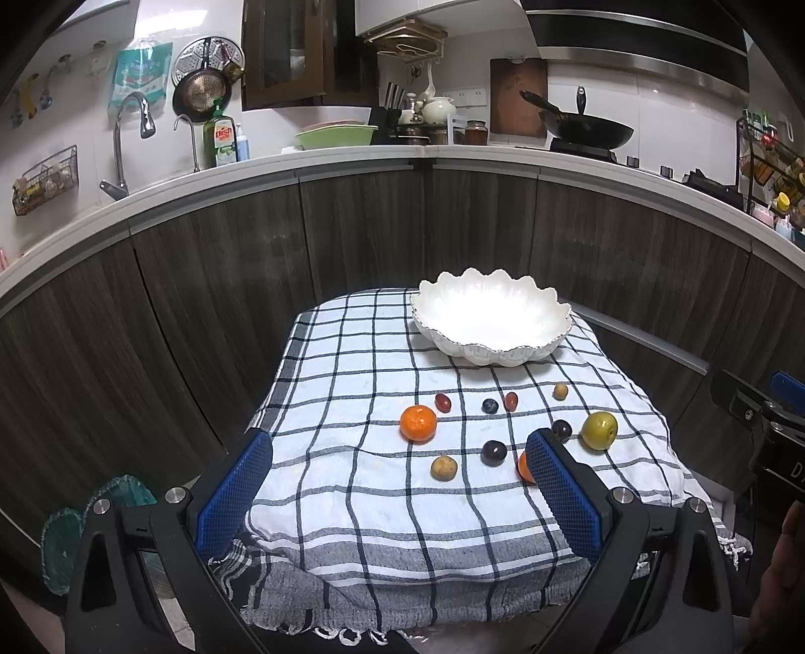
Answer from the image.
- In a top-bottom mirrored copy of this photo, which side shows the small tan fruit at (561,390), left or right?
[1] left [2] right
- 2
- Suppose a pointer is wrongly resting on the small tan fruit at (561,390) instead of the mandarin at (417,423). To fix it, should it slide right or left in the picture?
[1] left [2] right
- 1
